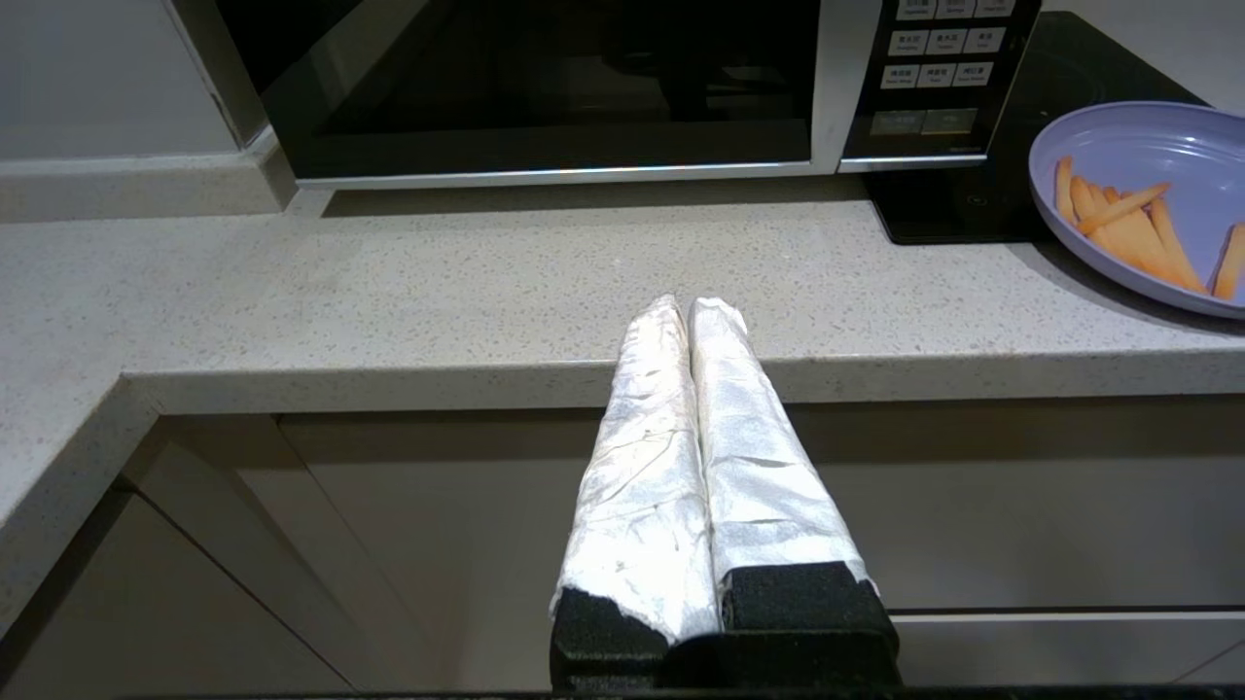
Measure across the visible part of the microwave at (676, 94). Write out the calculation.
True size ≈ 48.0 cm
Edges: (259, 94), (1008, 94)
Apparent size = 1008 - 259 = 749 px
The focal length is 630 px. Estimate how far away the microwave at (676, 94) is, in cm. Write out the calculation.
Distance = focal length * true size / apparent size = 630 * 48.0 / 749 = 40.4 cm
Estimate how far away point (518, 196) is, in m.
0.481
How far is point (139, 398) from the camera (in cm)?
38.2
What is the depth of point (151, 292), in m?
0.421
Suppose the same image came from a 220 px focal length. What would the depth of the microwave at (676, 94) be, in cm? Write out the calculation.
Distance = focal length * true size / apparent size = 220 * 48.0 / 749 = 14.1 cm
